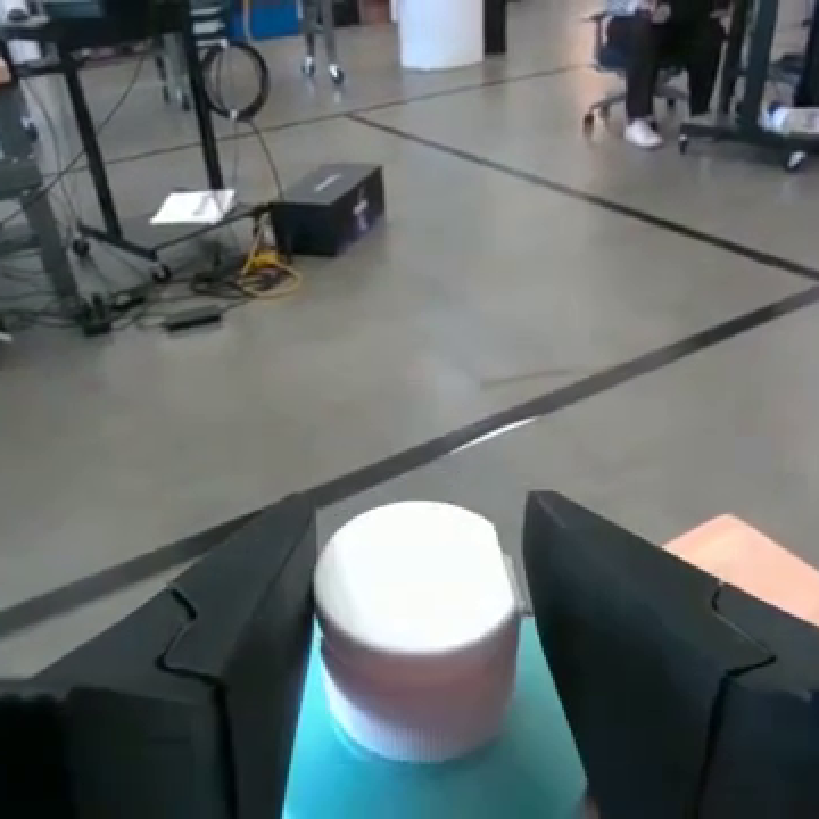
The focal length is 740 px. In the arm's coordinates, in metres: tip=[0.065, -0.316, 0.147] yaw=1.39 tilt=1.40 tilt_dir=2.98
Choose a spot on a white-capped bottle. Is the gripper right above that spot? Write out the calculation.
White-capped bottle: at (417, 626)
Going straight down, the gripper lands at: (438, 526)
Offset right in the picture ≈ -0.004 m
Offset up in the picture ≈ -0.021 m
Picture right, in the arm's axes = (cos(yaw), sin(yaw)) = (cos(1.39), sin(1.39)) = (0.180, 0.984)
Picture up, in the arm's axes = (-sin(yaw), cos(yaw)) = (-0.984, 0.180)
Move = offset right * picture right + offset up * picture up = -0.004 * (0.180, 0.984) + (-0.021) * (-0.984, 0.180) = (0.020, -0.008) m
Goal = tip + move = (0.065, -0.316) + (0.020, -0.008) = (0.085, -0.324) m
Distance to move = sqrt(0.020^2 + (-0.008)^2) = 0.022 m
Lined up (within 0.02 m)? 0.022 >= 0.02, so no
